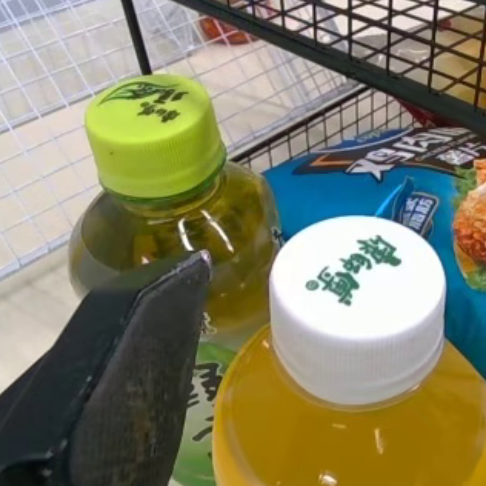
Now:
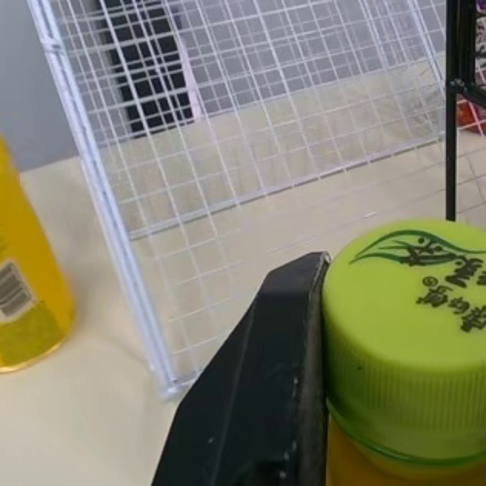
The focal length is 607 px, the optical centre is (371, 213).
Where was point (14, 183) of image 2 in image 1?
out of view
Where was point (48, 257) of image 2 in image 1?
out of view
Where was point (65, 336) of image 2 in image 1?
out of view
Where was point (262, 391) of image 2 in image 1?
on the gripper
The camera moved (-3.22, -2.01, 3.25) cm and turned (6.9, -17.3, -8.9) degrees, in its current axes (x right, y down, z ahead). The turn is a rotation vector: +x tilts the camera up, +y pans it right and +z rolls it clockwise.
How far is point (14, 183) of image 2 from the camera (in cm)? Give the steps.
In image 1: out of view, so can't triangulate
Estimated depth ≈ 29.0 cm
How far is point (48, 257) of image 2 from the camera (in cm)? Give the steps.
In image 1: out of view, so can't triangulate
Estimated depth ≈ 31.7 cm
